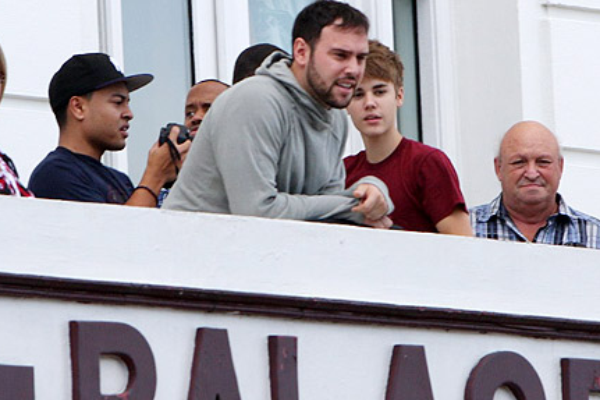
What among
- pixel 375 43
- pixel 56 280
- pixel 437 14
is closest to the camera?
pixel 56 280

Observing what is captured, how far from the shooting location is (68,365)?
1232 centimetres

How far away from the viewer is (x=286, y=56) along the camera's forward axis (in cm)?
1395

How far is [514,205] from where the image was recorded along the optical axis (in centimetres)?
1553

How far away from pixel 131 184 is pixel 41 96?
1321 millimetres

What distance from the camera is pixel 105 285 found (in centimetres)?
1246

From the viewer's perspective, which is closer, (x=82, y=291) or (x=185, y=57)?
(x=82, y=291)

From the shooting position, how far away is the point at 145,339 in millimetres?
12566

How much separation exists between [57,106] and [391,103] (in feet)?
3.79

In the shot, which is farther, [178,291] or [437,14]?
[437,14]

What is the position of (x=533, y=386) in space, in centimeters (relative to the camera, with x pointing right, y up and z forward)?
(70, -56, 1385)

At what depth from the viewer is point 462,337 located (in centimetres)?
1376

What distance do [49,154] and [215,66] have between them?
3177 millimetres

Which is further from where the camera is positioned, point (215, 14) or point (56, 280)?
point (215, 14)

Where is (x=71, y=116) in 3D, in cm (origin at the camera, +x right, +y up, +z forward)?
(-70, 26, 1434)

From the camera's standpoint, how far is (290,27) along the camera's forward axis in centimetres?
1798

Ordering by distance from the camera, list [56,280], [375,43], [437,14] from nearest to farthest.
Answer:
[56,280] → [375,43] → [437,14]

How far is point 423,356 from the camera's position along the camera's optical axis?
1352cm

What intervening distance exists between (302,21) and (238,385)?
4.07 feet

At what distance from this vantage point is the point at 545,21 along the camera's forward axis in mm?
18027

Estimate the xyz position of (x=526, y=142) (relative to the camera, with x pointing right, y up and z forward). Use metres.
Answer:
(0.75, 0.19, 15.44)

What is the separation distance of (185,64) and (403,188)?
10.1ft

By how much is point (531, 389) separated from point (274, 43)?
4157 mm
